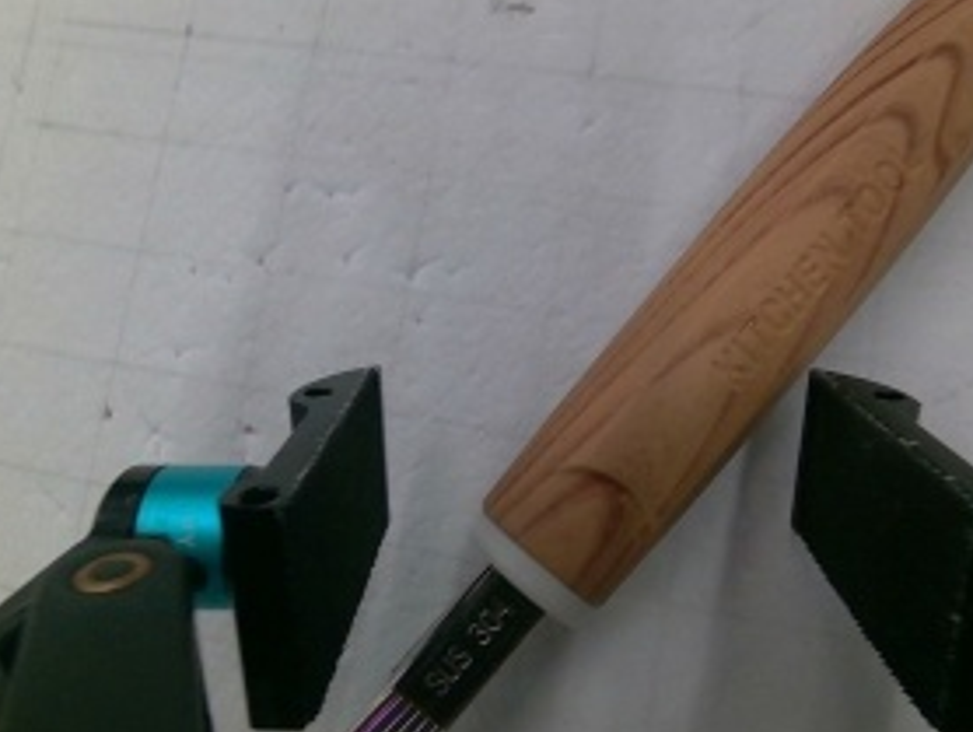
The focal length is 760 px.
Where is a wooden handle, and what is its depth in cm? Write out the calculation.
Position in the image: (771, 278)
Edges: (735, 197), (859, 301)
Apparent size = √((859 − 735)² + (301 − 197)²) = 162 px
Physical size ≈ 2.1 cm
Distance from the camera = focal length × physical size ÷ apparent size = 760 × 2.1 ÷ 162 = 9.9 cm
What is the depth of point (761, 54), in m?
0.119
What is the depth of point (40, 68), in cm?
13.4
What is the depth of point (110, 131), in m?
0.131
